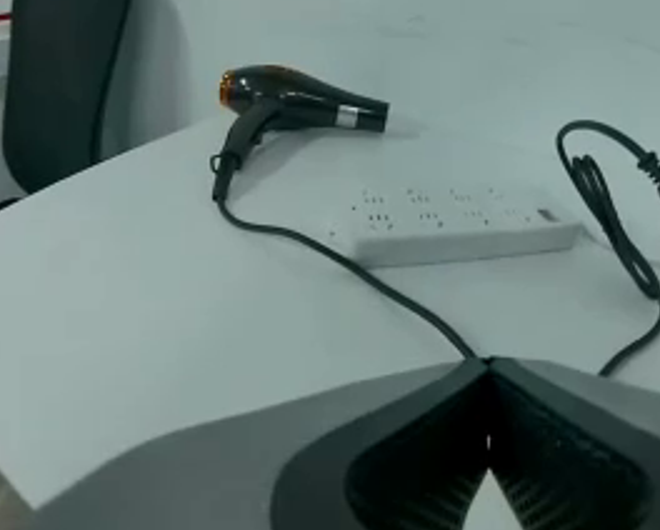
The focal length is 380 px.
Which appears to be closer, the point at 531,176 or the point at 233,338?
the point at 233,338

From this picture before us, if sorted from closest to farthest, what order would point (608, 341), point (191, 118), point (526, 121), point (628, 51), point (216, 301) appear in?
point (608, 341), point (216, 301), point (628, 51), point (526, 121), point (191, 118)

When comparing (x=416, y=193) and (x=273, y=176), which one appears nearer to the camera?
(x=416, y=193)

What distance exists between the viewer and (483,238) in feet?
0.986

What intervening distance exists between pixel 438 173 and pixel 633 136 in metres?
0.311

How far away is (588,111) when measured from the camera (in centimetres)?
42.0

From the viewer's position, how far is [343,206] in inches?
13.75

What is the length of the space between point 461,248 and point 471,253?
0.011 metres

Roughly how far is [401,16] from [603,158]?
0.392m

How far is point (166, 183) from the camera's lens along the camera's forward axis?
0.433 metres

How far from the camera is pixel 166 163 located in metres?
0.472

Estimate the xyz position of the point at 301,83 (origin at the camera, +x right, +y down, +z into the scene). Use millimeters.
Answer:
(-53, -245, 509)

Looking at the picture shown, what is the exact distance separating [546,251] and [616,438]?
0.969ft

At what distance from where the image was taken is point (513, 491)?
0.320ft

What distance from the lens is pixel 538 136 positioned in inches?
18.98

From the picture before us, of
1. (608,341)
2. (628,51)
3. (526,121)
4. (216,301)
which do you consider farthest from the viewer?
(526,121)

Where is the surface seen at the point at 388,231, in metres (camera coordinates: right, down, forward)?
(0.046, -0.027, 0.309)

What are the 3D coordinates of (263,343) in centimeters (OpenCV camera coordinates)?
(-4.3, 5.0, 26.2)

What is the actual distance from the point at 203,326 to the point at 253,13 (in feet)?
1.960

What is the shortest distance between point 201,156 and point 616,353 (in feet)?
1.607

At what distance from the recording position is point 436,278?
29.8cm

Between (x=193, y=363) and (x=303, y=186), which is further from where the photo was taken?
(x=303, y=186)

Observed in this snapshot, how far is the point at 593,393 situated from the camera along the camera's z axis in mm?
77
